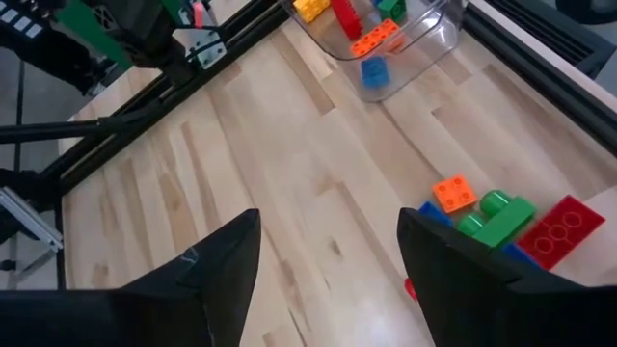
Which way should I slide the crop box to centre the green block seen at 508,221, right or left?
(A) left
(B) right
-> B
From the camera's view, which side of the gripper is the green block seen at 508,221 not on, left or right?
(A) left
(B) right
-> A
